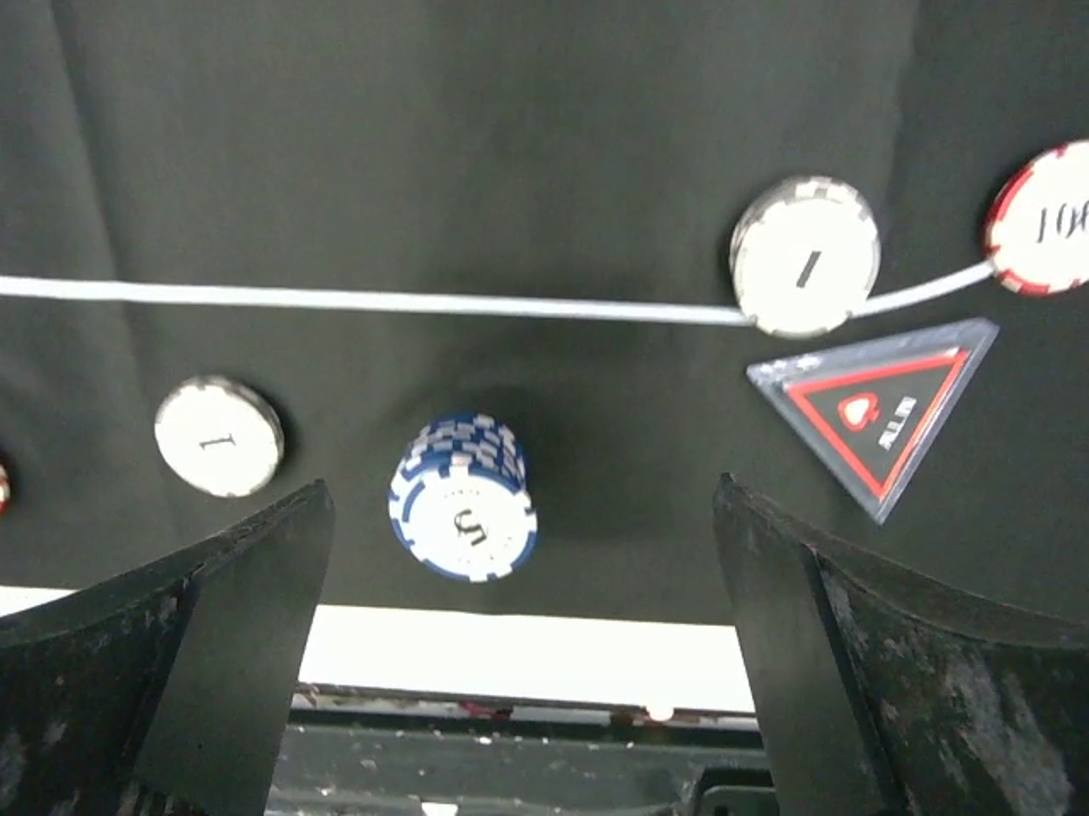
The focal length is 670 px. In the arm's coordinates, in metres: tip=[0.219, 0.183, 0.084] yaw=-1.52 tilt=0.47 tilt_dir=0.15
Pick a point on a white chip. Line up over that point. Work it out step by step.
White chip: at (216, 432)
Spot straight below the gripper: (540, 384)
Error right in the image ~ -0.105 m
Error up in the image ~ -0.014 m
Image right, in the arm's axes = (cos(yaw), sin(yaw)) = (cos(-1.52), sin(-1.52)) = (0.051, -0.999)
Image up, in the arm's axes = (-sin(yaw), cos(yaw)) = (0.999, 0.051)
Move = error right * image right + error up * image up = -0.105 * (0.051, -0.999) + (-0.014) * (0.999, 0.051) = (-0.019, 0.104) m
Target = tip + move = (0.219, 0.183) + (-0.019, 0.104) = (0.200, 0.287) m
Distance to move = sqrt((-0.019)**2 + 0.104**2) = 0.106 m
Lined up to begin with (within 0.02 m)? 0.106 >= 0.02, so no
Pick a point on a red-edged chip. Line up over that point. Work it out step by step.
Red-edged chip: at (1038, 221)
Spot straight below the gripper: (540, 384)
Error right in the image ~ 0.140 m
Error up in the image ~ 0.052 m
Image right, in the arm's axes = (cos(yaw), sin(yaw)) = (cos(-1.52), sin(-1.52)) = (0.051, -0.999)
Image up, in the arm's axes = (-sin(yaw), cos(yaw)) = (0.999, 0.051)
Move = error right * image right + error up * image up = 0.140 * (0.051, -0.999) + 0.052 * (0.999, 0.051) = (0.059, -0.137) m
Target = tip + move = (0.219, 0.183) + (0.059, -0.137) = (0.278, 0.046) m
Distance to move = sqrt(0.059**2 + (-0.137)**2) = 0.149 m
Lined up to begin with (within 0.02 m)? 0.149 >= 0.02, so no
